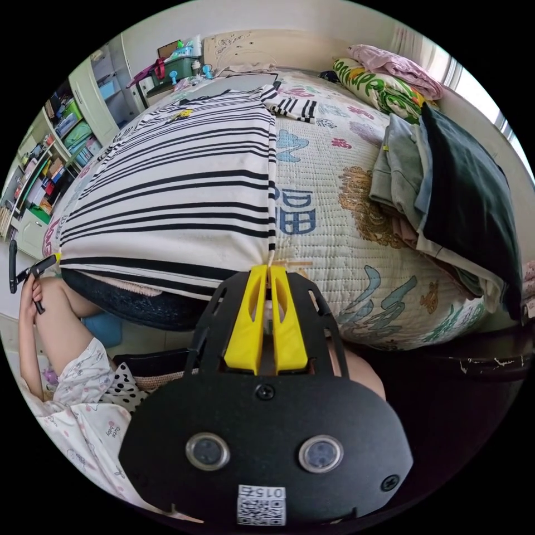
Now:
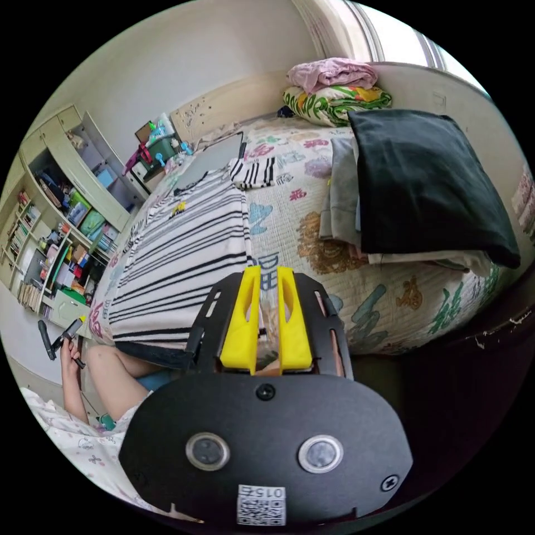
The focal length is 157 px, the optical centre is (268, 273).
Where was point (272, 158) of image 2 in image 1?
[313, 101]
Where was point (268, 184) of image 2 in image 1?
[307, 120]
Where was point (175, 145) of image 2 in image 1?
[196, 67]
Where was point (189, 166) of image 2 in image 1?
[205, 86]
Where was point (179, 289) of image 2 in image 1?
[154, 202]
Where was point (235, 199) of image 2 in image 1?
[262, 117]
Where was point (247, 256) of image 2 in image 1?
[269, 181]
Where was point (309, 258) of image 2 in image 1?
[354, 213]
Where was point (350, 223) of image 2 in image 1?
[411, 198]
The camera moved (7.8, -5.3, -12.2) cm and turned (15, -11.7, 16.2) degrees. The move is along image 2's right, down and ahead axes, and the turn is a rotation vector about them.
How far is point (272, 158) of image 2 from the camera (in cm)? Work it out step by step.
Match in image 1: (313, 101)
Lens distortion: too large to triangulate
Estimated depth ≈ 71.3 cm
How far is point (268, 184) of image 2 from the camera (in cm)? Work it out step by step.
Match in image 1: (307, 120)
Lens distortion: too large to triangulate
Estimated depth ≈ 57.7 cm
